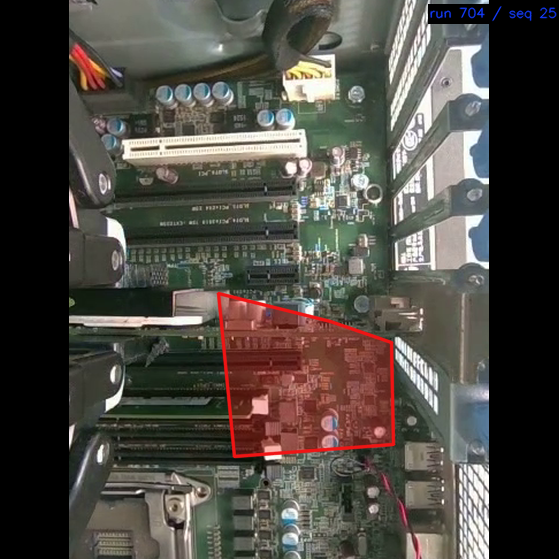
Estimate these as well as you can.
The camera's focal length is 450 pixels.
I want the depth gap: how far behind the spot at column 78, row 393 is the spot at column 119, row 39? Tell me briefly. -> Around 10.7 centimeters deeper.
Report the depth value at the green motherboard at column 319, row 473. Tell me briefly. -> Depth: 22.0 centimeters.
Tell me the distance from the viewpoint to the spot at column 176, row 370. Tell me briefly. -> Its depth is about 22.3 centimeters.
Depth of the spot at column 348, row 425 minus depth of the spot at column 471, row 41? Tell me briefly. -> The spot at column 348, row 425 is farther by 11.1 centimeters.
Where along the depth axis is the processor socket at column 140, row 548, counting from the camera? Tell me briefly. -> About 22.8 centimeters from the camera.
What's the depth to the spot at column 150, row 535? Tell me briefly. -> Close to 22.7 centimeters.
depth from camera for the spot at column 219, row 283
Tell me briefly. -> The camera is 22.5 centimeters from the spot at column 219, row 283.
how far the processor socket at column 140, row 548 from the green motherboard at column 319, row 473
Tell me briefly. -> Just about 10.0 centimeters.
